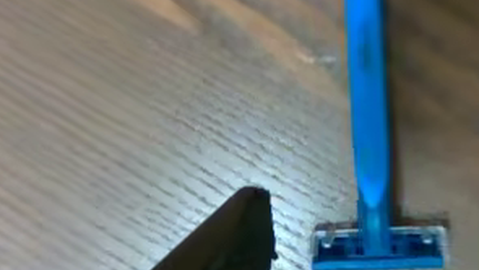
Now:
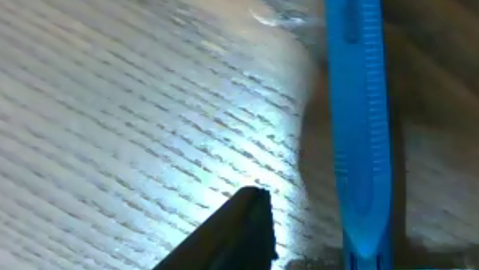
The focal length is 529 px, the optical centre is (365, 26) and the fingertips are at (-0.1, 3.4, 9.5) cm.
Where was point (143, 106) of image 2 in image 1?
[221, 115]
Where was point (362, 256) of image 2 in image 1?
[370, 206]
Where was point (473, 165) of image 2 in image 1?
[443, 156]
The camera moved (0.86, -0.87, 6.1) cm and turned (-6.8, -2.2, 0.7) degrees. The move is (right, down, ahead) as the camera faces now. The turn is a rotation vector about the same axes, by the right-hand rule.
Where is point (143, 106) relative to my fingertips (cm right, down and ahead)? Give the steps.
In image 1: (221, 115)
Lens distortion: small
Corrected for the turn = (221, 115) rotated by (6.8, 2.2, -0.7) degrees = (245, 52)
Shift in x = 245 - 143 = 102 px
Pixels from centre = 245 - 365 = -120 px
Depth = (focal length × move right - pixels from centre × move ahead) / shift = (529 × 0.86 - (-120) × 6.1) / 102 = (454.94 - (-732)) / 102 = 1186.94 / 102 = 11.6 cm
Right of the camera = (x - centre x) × depth / focal length = (143 - 365) × 11.6 / 529 = -4.9 cm
Down from the camera = (y - centre y) × depth / focal length = (106 - 26) × 11.6 / 529 = 1.8 cm
From the fingertips = (right, down, depth) - fingertips = (-4.9, 1.8, 11.6) - (-0.1, 3.4, 9.5) = (-4.8, -1.6, 2.1) cm
Would closing now pinch that exact spot? no
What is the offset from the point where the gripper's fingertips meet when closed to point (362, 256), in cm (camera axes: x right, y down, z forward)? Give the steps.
In image 1: (370, 206)
Lens distortion: small
Corrected for the turn = (370, 206) rotated by (6.8, 2.2, -0.7) degrees = (392, 138)
Shift in y = 138 - 256 = -118 px
Pixels from centre = 138 - 26 = 112 px
Depth = (focal length × move down - pixels from centre × move ahead) / shift = (529 × (-0.87) - 112 × 6.1) / (-118) = (-460.23 - 683.2) / (-118) = -1143.43 / (-118) = 9.7 cm
Right of the camera = (x - centre x) × depth / focal length = (362 - 365) × 9.7 / 529 = -0.1 cm
Down from the camera = (y - centre y) × depth / focal length = (256 - 26) × 9.7 / 529 = 4.2 cm
From the fingertips = (right, down, depth) - fingertips = (-0.1, 4.2, 9.7) - (-0.1, 3.4, 9.5) = (0.0, 0.8, 0.2) cm
Would closing now pinch that exact spot? yes
